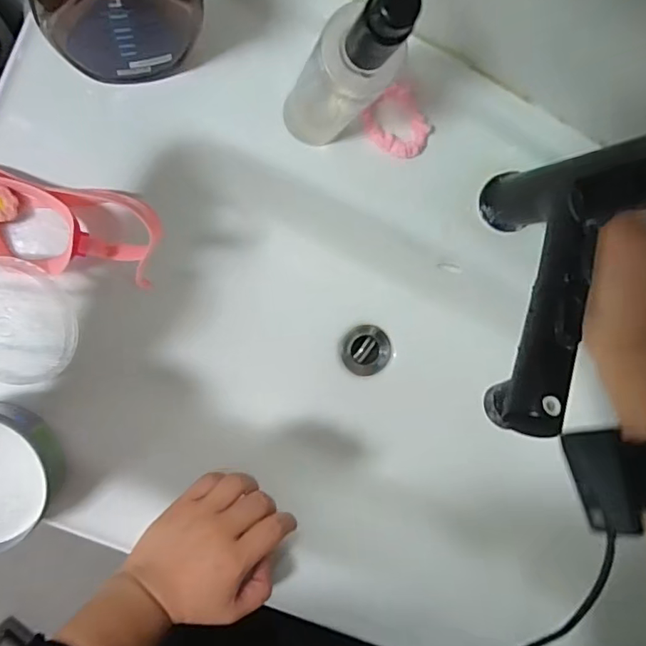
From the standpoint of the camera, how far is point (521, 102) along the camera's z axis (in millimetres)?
439

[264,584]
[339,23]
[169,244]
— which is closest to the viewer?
[339,23]

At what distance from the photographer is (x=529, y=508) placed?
57.8 cm

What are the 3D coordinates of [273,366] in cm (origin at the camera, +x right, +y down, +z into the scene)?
(-6.3, 5.3, 60.9)

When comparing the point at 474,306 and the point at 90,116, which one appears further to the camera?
the point at 474,306

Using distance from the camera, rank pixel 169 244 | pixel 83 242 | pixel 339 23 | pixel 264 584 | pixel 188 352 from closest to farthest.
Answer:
pixel 339 23 → pixel 83 242 → pixel 264 584 → pixel 169 244 → pixel 188 352

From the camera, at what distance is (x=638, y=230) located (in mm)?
404

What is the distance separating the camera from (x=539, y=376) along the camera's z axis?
30.8 centimetres

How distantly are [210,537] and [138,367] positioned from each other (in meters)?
0.22

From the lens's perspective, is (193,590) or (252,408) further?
(252,408)

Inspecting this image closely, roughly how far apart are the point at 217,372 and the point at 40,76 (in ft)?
1.11

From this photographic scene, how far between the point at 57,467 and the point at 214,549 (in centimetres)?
14.2

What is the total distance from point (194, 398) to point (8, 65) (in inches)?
14.29

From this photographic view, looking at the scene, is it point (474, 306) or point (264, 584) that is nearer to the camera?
point (264, 584)

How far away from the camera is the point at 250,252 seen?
0.56 metres

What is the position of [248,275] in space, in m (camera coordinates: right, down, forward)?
(-0.087, -0.053, 0.571)

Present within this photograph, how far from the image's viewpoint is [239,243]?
55.2 cm

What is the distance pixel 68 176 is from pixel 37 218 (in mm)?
67

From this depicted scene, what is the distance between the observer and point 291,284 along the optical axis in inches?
23.25

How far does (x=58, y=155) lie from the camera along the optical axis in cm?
41.0

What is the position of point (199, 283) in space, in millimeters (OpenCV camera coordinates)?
(-138, -43, 549)

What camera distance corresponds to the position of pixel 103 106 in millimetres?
418

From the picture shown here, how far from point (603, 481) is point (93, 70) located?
1.476 feet
